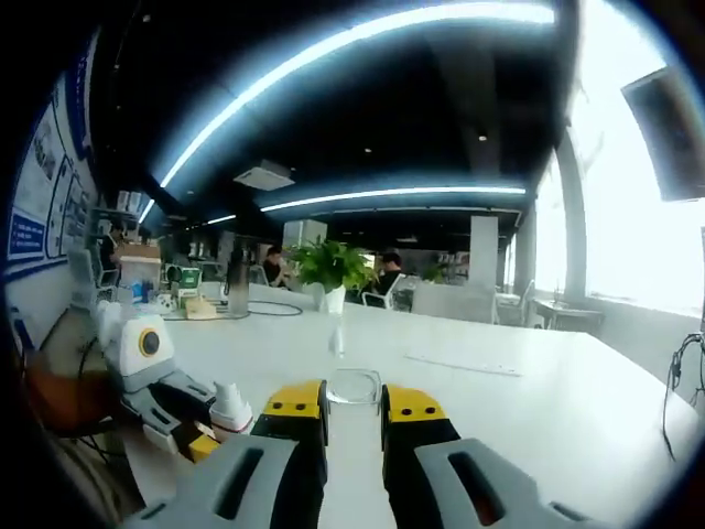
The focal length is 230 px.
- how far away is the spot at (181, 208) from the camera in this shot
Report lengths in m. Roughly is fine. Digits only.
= 4.5
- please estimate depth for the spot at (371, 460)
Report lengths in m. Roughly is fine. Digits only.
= 0.2
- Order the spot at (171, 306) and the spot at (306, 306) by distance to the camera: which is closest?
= spot at (171, 306)
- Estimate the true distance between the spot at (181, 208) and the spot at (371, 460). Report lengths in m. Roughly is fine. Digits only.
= 6.6
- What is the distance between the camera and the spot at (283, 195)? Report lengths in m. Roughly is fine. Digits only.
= 4.6
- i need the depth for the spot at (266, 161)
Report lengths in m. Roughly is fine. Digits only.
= 3.3
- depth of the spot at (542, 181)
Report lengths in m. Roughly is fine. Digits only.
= 2.8
